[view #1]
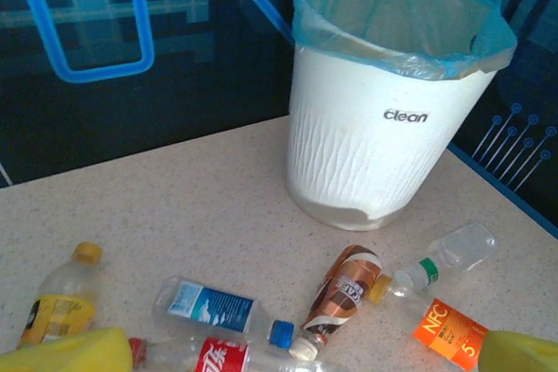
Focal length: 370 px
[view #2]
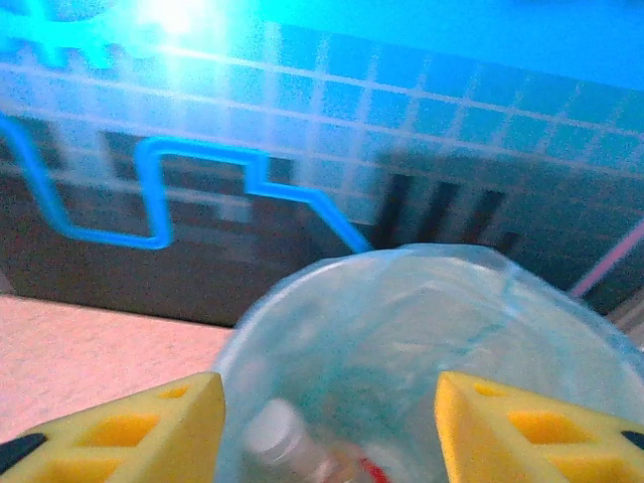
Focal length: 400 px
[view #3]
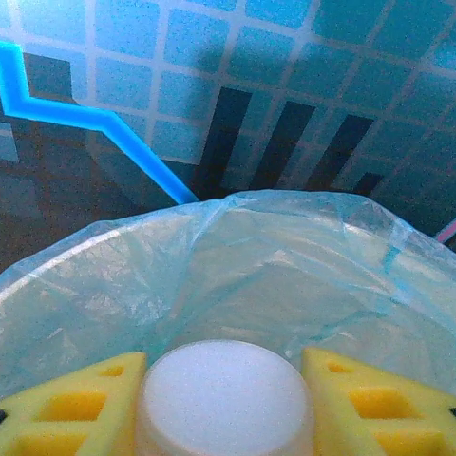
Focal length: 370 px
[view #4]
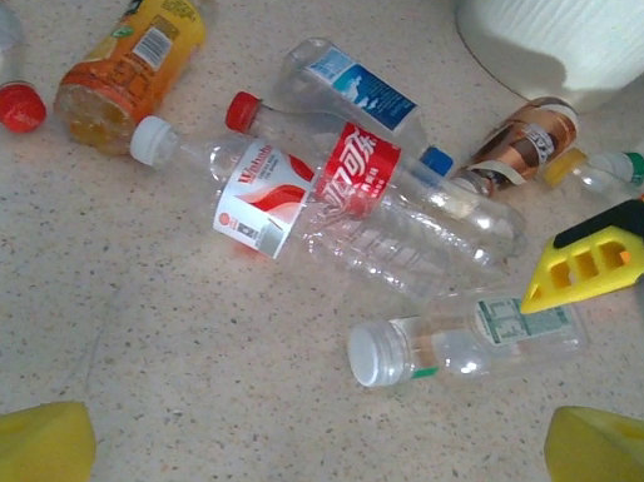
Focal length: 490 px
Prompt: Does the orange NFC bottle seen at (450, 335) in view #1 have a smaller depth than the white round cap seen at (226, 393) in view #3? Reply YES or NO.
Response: NO

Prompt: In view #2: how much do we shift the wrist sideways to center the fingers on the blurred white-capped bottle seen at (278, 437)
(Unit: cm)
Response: 3.0 to the left

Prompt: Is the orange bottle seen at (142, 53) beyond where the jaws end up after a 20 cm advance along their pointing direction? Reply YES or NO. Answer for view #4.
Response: YES

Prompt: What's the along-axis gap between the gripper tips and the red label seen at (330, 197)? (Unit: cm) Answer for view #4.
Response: 26.6

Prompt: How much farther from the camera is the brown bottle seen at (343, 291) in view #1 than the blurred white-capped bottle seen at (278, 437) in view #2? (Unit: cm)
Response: 21.2

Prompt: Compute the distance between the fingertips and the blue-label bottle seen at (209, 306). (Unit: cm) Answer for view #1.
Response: 34.5

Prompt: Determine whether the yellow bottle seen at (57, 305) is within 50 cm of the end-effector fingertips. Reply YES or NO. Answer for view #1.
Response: YES

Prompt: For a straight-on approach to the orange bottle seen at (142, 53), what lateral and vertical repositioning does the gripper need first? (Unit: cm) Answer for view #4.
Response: 12.2 to the left / 4.3 up

